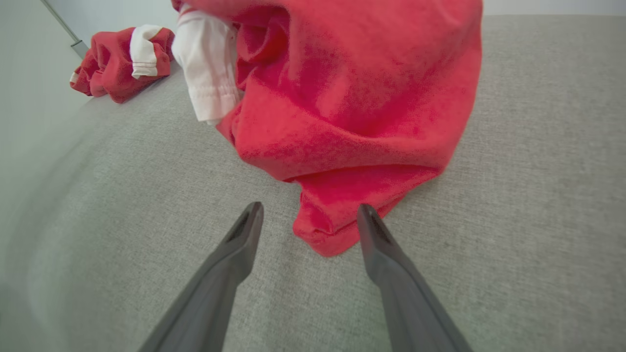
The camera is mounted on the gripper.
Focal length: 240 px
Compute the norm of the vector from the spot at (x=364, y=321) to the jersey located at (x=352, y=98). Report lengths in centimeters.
8.6
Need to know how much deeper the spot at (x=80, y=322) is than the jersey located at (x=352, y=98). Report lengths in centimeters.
5.6
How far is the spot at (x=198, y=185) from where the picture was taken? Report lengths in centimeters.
17.3
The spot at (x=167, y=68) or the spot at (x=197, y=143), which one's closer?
spot at (x=197, y=143)
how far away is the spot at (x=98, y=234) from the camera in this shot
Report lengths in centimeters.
17.9
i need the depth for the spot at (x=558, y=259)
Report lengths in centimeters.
8.9
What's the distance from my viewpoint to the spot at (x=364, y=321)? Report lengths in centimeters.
9.6
